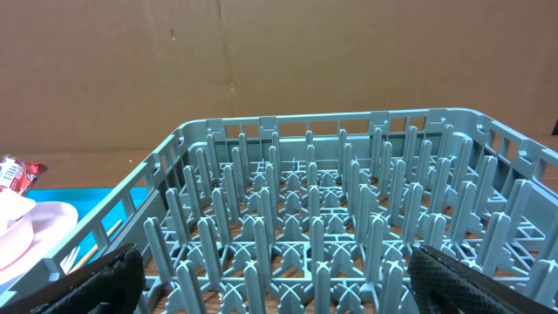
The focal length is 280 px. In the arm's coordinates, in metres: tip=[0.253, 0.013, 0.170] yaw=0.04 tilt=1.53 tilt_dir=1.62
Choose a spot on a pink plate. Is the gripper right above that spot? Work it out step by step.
Pink plate: at (53, 214)
Spot straight below the gripper: below the picture
Offset right in the picture ≈ -0.336 m
Offset up in the picture ≈ 0.250 m
Picture right, in the arm's axes = (cos(yaw), sin(yaw)) = (cos(0.04), sin(0.04)) = (0.999, 0.040)
Picture up, in the arm's axes = (-sin(yaw), cos(yaw)) = (-0.040, 0.999)
Move = offset right × picture right + offset up × picture up = -0.336 × (0.999, 0.040) + 0.250 × (-0.040, 0.999) = (-0.346, 0.236) m
Target = tip + move = (0.253, 0.013) + (-0.346, 0.236) = (-0.093, 0.249) m
Distance to move = √((-0.346)² + 0.236²) = 0.419 m
Lined up (within 0.02 m)? 0.419 ≥ 0.02, so no
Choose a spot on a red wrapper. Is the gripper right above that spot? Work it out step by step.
Red wrapper: at (20, 173)
Spot straight below the gripper: below the picture
Offset right in the picture ≈ -0.351 m
Offset up in the picture ≈ 0.249 m
Picture right, in the arm's axes = (cos(yaw), sin(yaw)) = (cos(0.04), sin(0.04)) = (0.999, 0.040)
Picture up, in the arm's axes = (-sin(yaw), cos(yaw)) = (-0.040, 0.999)
Move = offset right × picture right + offset up × picture up = -0.351 × (0.999, 0.040) + 0.249 × (-0.040, 0.999) = (-0.361, 0.235) m
Target = tip + move = (0.253, 0.013) + (-0.361, 0.235) = (-0.108, 0.248) m
Distance to move = √((-0.361)² + 0.235²) = 0.431 m
Lined up (within 0.02 m)? 0.431 ≥ 0.02, so no
